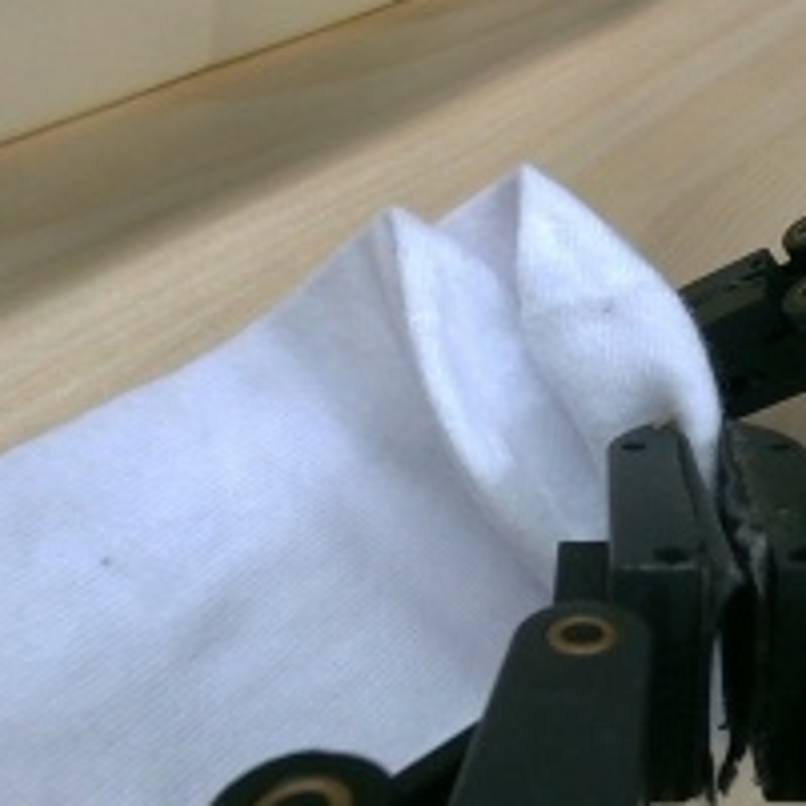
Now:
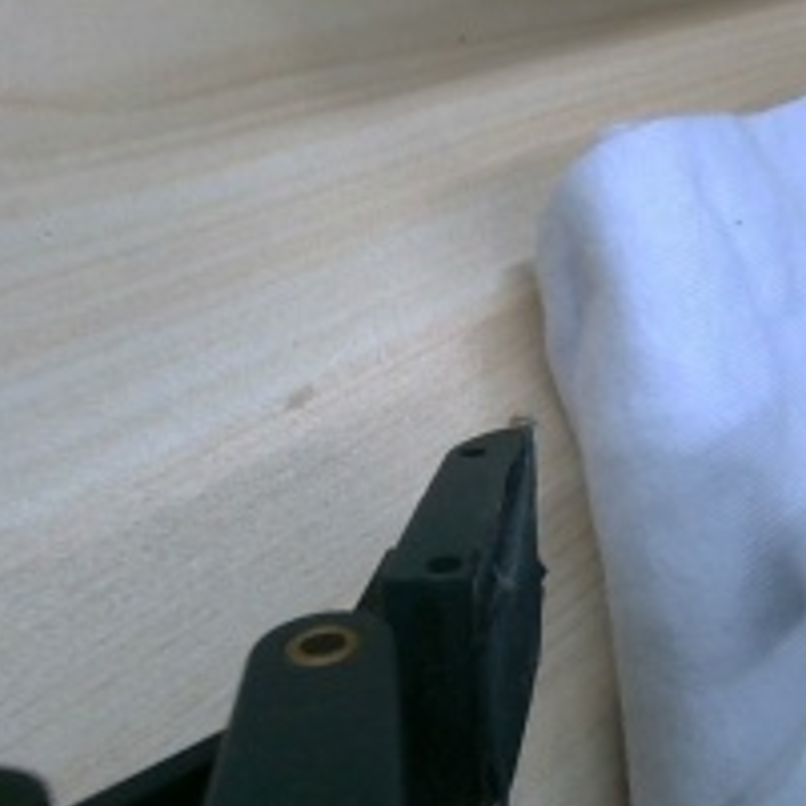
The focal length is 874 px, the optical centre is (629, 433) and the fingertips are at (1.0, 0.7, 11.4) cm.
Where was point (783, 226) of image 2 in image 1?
[205, 524]
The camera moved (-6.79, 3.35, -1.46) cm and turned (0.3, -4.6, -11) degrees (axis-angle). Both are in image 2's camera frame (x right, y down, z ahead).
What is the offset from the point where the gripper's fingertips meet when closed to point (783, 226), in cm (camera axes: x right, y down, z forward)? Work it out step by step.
In image 1: (205, 524)
Lens distortion: small
Corrected for the turn = (205, 524) rotated by (-0.3, 4.6, 11) degrees = (279, 452)
Parallax in x = 279 − 783 = -504 px
Pixels from centre = 279 − 629 = -350 px
Depth = (focal length × move right − pixels from centre × move ahead) ÷ parallax = (874 × (-6.79) − (-350) × (-1.46)) ÷ (-504) = (-5934.46 − 511) ÷ (-504) = -6445.46 ÷ (-504) = 12.8 cm
Right of the camera = (x − centre x) × depth ÷ focal length = (783 − 629) × 12.8 ÷ 874 = 2.3 cm
Down from the camera = (y − centre y) × depth ÷ focal length = (226 − 433) × 12.8 ÷ 874 = -3.0 cm
From the fingertips = (right, down, depth) − fingertips = (2.3, -3.0, 12.8) − (1.0, 0.7, 11.4) = (1.3, -3.7, 1.4) cm
Between the fingers? no
